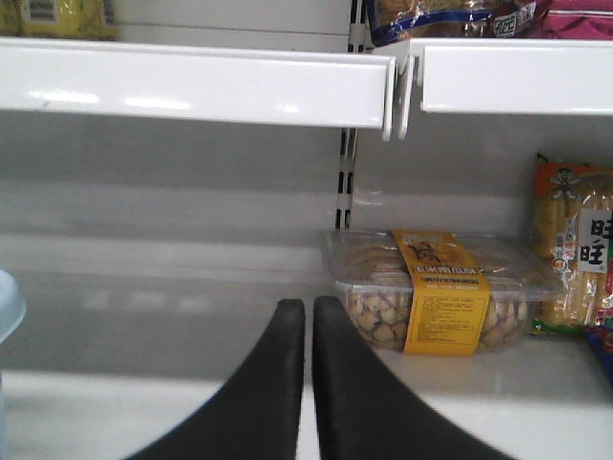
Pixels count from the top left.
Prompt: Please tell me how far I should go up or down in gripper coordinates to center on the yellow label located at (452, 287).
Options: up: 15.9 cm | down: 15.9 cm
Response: down: 15.9 cm

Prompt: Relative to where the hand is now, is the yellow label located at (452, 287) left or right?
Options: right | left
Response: right

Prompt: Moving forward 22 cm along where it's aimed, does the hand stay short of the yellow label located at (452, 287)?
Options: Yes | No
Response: Yes

